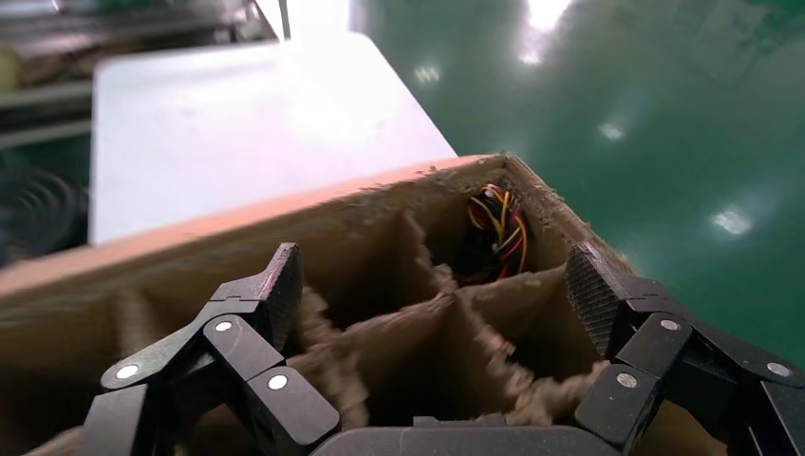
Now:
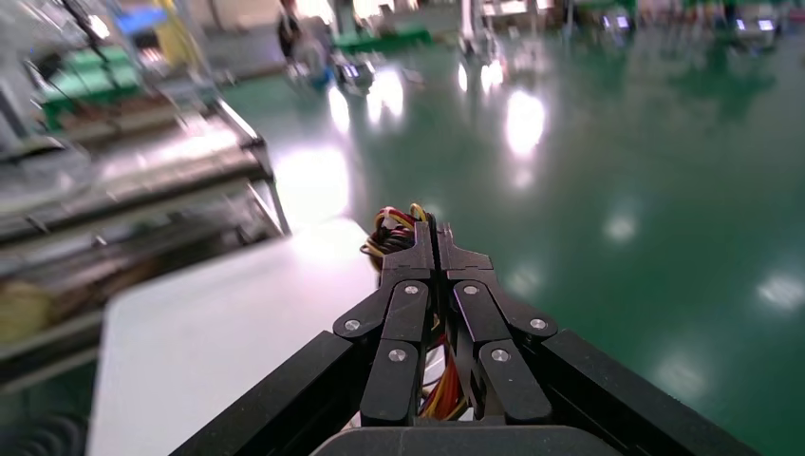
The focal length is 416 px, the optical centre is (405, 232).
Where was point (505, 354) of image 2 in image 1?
on the gripper
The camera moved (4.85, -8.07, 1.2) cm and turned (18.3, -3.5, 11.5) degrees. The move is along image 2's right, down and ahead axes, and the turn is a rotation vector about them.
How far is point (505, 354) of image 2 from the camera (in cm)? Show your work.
Match in image 1: it moves with the camera, so can't triangulate
Estimated depth ~ 9.2 cm
